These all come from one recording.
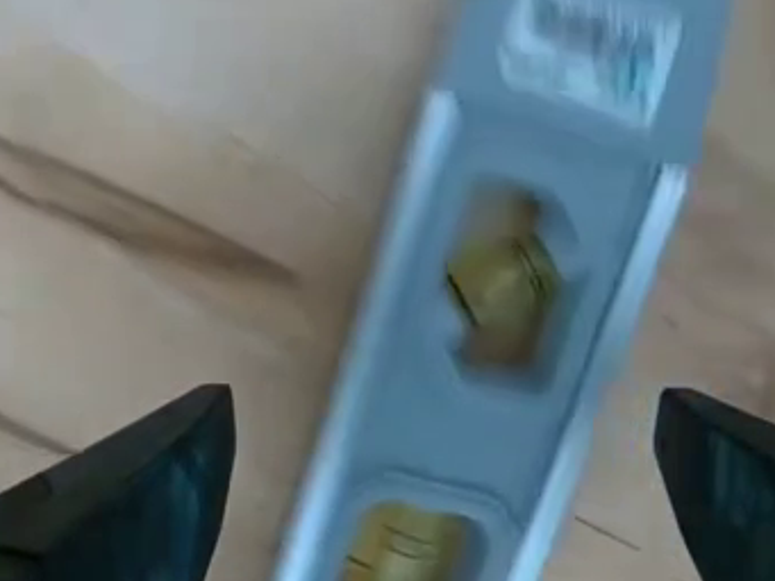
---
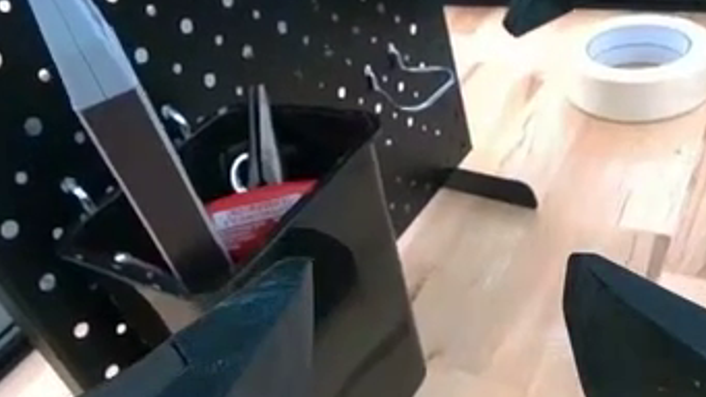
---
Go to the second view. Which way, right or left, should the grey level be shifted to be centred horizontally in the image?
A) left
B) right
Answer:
B
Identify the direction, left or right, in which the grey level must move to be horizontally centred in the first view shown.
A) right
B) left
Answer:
B
